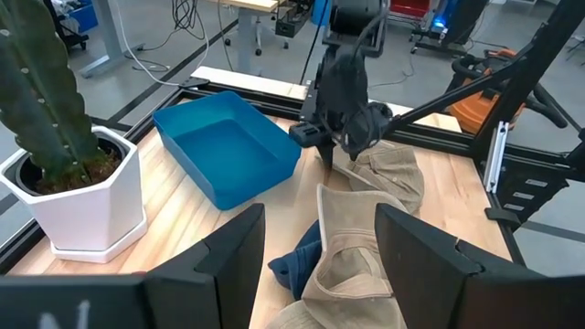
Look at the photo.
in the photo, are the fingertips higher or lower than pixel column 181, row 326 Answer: higher
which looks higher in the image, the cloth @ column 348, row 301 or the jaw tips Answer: the jaw tips
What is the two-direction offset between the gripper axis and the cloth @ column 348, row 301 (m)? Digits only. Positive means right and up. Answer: [0.049, -0.195]
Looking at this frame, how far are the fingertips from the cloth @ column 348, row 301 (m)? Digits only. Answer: 0.257
